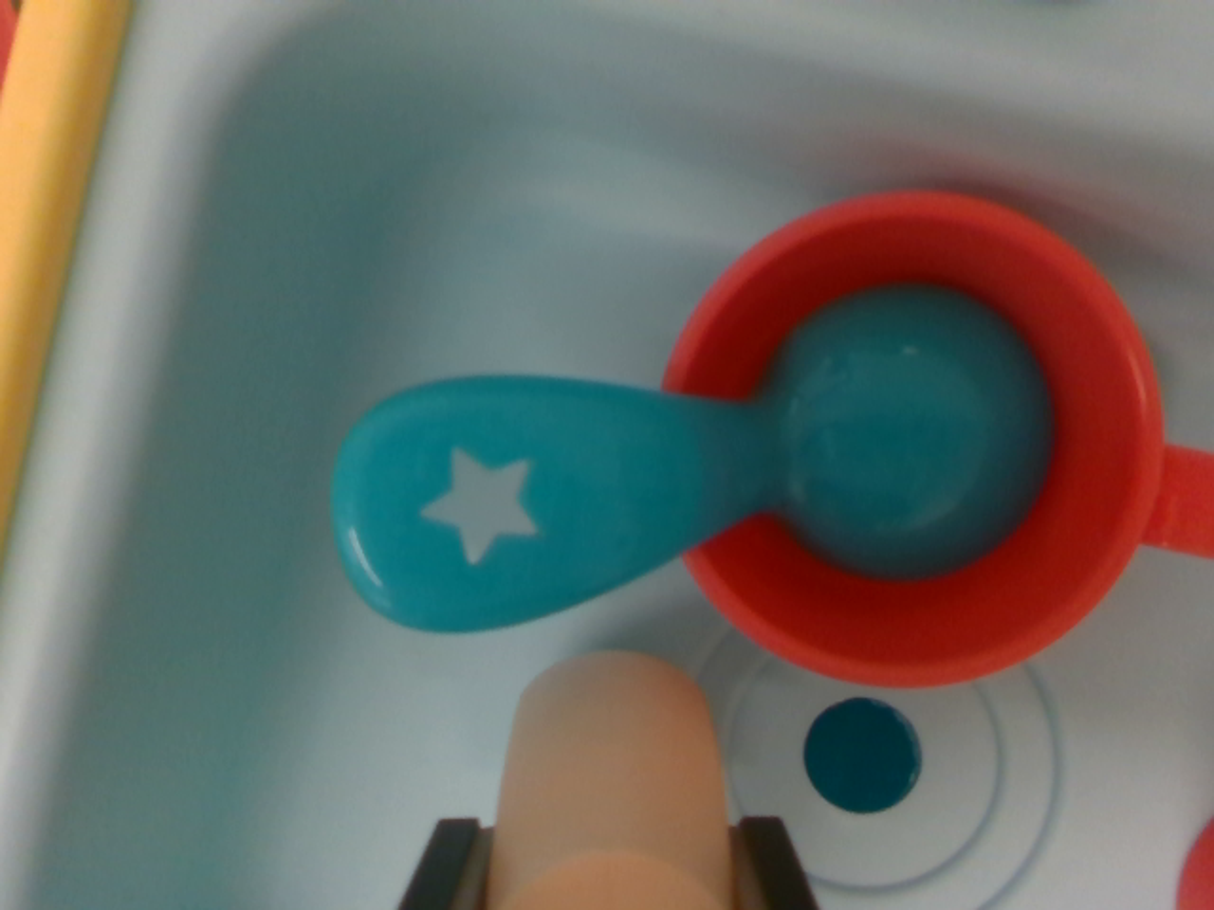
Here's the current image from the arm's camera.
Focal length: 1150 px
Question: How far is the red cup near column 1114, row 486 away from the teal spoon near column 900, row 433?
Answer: 1.0 in

